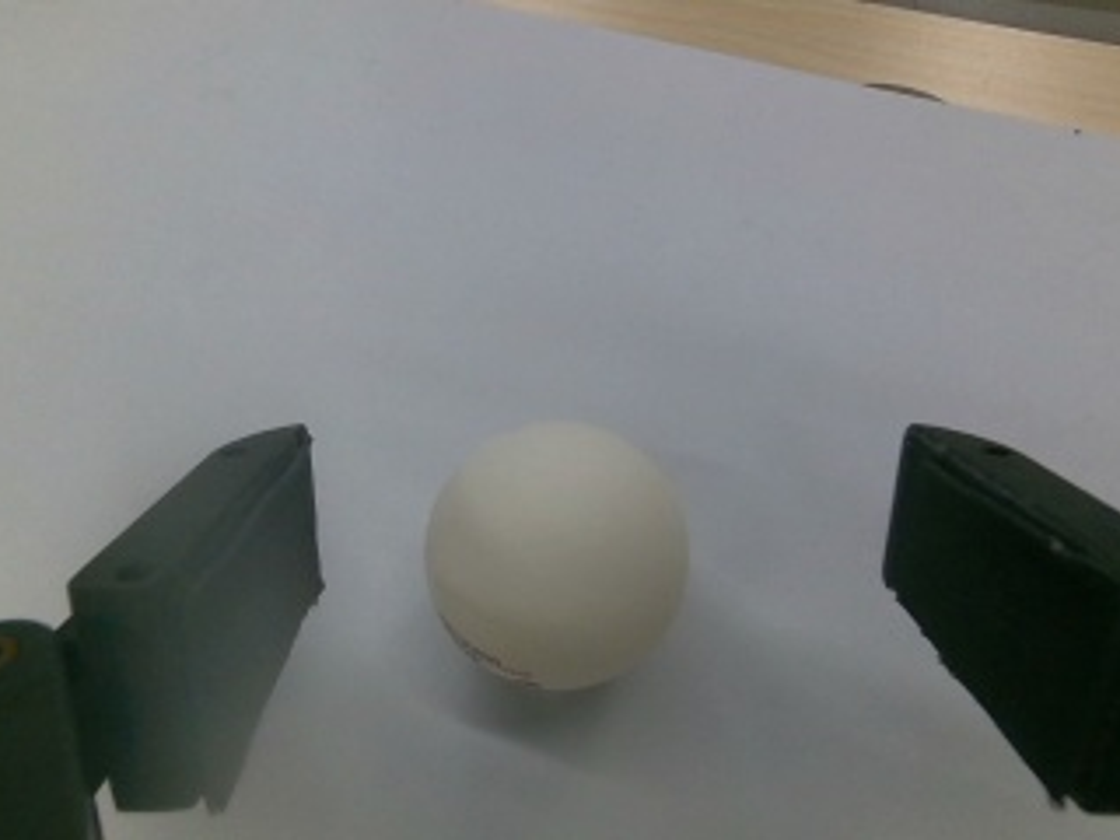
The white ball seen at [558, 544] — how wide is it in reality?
Approx. 38 mm
